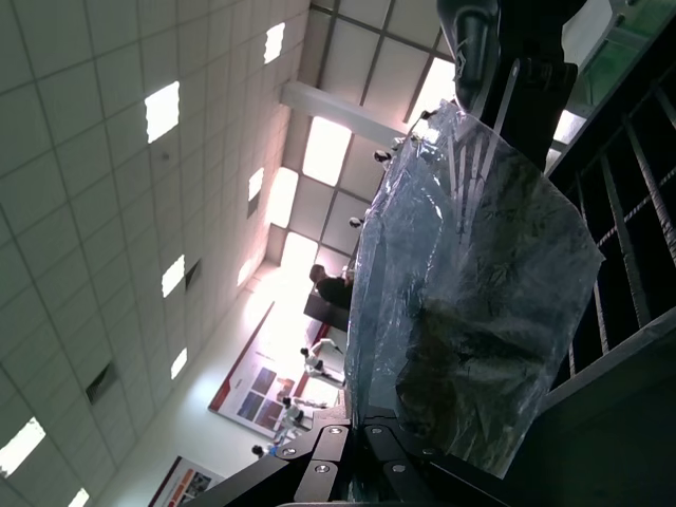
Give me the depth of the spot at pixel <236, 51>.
Its depth is about 5.469 meters.
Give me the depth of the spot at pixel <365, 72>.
Its depth is about 7.727 meters.
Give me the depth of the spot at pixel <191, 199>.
Its depth is about 5.930 meters.
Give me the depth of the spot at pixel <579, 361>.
Its depth is about 0.345 meters.
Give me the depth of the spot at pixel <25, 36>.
Its depth is about 2.829 meters.
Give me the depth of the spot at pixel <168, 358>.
Its depth is about 7.290 meters.
